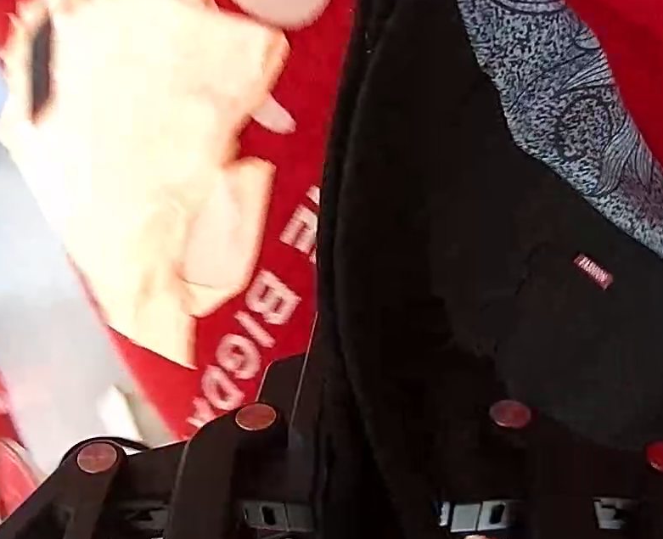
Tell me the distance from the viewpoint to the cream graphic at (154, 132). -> The cream graphic at (154, 132) sits about 39.2 cm away.
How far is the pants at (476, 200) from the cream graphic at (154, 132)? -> Best guess: 31.9 cm.
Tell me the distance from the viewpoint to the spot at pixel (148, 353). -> Around 41.0 cm.
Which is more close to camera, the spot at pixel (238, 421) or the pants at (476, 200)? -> The nearer one is the spot at pixel (238, 421).
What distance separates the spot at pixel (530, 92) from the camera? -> That's 12.8 cm.
